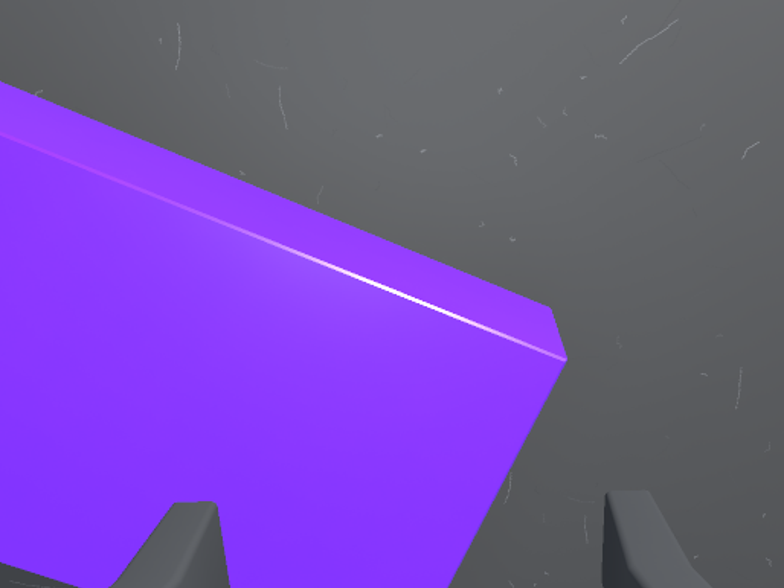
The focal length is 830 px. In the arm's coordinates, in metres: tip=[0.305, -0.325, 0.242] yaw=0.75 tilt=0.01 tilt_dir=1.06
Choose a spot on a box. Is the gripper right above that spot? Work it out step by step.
Box: pixel (237, 387)
Spot straight below the gripper: (432, 258)
Gap right in the image ≈ -0.059 m
Gap up in the image ≈ -0.025 m
Image right, in the arm's axes = (cos(yaw), sin(yaw)) = (cos(0.75), sin(0.75)) = (0.732, 0.682)
Image up, in the arm's axes = (-sin(yaw), cos(yaw)) = (-0.682, 0.732)
Move = gap right * image right + gap up * image up = -0.059 * (0.732, 0.682) + (-0.025) * (-0.682, 0.732) = (-0.026, -0.059) m
Goal = tip + move = (0.305, -0.325) + (-0.026, -0.059) = (0.279, -0.384) m
Length of the move = sqrt((-0.026)^2 + (-0.059)^2) = 0.064 m
Lined up (within 0.02 m)? 0.064 >= 0.02, so no
